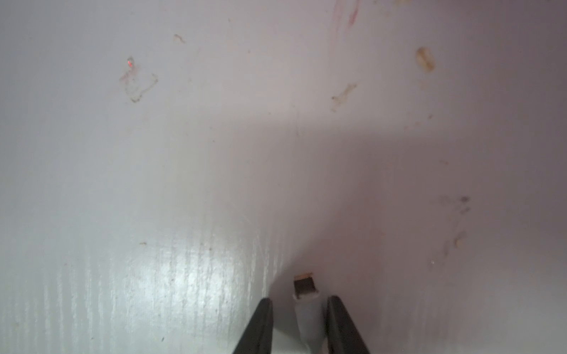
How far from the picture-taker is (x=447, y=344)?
0.094 metres

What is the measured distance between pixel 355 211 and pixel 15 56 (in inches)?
5.50

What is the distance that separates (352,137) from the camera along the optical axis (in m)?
0.089

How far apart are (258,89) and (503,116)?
9.0 centimetres

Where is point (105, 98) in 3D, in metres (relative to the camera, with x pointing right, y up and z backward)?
(-0.067, 0.028, -0.094)

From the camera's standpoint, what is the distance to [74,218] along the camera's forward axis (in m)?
0.100

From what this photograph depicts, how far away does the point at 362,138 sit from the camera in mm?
88

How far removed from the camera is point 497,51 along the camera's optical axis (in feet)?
0.267

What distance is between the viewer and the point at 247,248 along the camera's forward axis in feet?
0.319

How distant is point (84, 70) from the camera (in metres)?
0.094

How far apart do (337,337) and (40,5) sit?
15.0 centimetres

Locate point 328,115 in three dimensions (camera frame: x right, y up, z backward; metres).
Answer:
(0.017, 0.021, -0.088)

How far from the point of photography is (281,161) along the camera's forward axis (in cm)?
9.2

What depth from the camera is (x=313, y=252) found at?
0.096 meters

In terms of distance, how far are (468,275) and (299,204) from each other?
72 mm

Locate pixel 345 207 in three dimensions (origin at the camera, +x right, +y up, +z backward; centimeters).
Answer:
(2.4, -1.1, -9.2)

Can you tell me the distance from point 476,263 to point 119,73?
0.152 m

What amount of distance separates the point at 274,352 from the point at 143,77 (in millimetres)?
114
